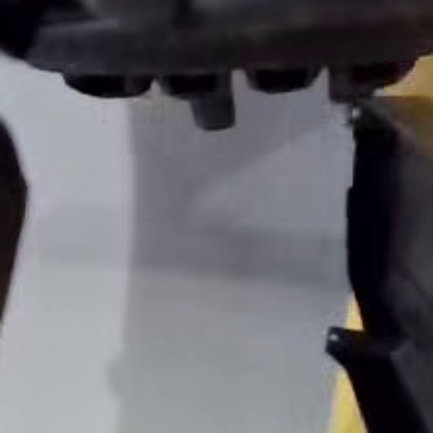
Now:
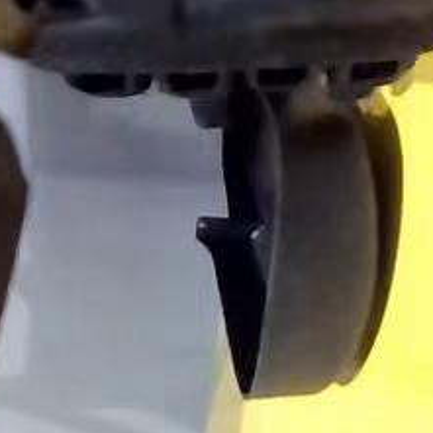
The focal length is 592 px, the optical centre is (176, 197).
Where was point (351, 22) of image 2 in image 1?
on the gripper
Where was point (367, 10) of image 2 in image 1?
on the gripper
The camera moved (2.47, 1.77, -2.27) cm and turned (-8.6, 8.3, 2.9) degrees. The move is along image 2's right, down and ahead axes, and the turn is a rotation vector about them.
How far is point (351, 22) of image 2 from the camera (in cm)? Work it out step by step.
Same point in image 1: it moves with the camera, so can't triangulate
Estimated depth ~ 6.4 cm
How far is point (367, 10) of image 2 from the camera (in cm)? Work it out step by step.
Same point in image 1: it moves with the camera, so can't triangulate
Estimated depth ~ 6.2 cm
